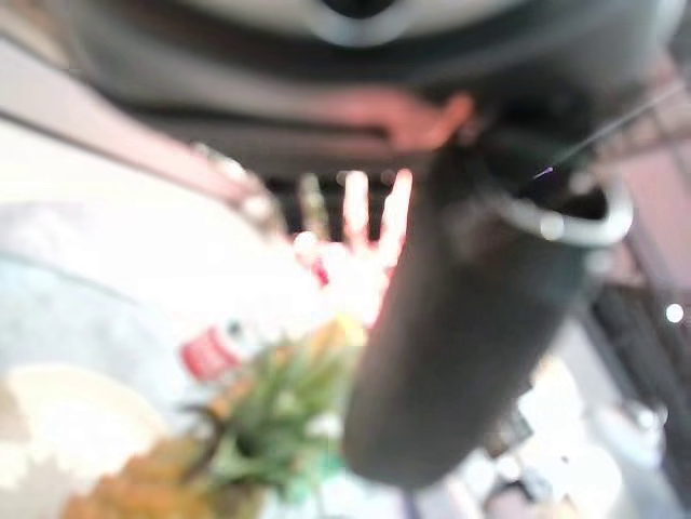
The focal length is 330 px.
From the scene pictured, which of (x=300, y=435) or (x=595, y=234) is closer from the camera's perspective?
(x=595, y=234)

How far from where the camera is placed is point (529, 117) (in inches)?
2.08

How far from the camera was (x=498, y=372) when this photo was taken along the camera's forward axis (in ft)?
0.208

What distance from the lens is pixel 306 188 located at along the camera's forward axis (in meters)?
0.121

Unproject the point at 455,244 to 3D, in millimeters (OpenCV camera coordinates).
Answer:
(15, -5, 53)

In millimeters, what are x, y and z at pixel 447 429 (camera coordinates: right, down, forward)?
(20, 36, 76)

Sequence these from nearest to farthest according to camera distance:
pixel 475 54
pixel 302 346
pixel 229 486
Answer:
pixel 475 54 < pixel 229 486 < pixel 302 346

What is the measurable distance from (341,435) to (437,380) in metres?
0.045

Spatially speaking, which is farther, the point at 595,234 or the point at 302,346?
the point at 302,346

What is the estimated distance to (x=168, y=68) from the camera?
4.7 cm

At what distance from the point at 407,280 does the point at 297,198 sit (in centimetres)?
7.6

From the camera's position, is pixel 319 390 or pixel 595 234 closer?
pixel 595 234

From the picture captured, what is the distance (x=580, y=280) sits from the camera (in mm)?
51

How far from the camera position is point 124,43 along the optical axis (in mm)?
45

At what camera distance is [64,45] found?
0.048 metres

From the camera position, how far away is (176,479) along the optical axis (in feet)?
0.478

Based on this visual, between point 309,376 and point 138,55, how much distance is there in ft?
0.501

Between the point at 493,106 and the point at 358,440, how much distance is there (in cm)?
8.5

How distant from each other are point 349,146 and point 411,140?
12 millimetres

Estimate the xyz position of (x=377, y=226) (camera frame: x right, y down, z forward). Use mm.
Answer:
(7, -20, 141)

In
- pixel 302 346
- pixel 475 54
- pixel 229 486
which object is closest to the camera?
pixel 475 54

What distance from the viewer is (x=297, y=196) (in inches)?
4.88

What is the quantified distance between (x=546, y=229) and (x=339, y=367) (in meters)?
0.146
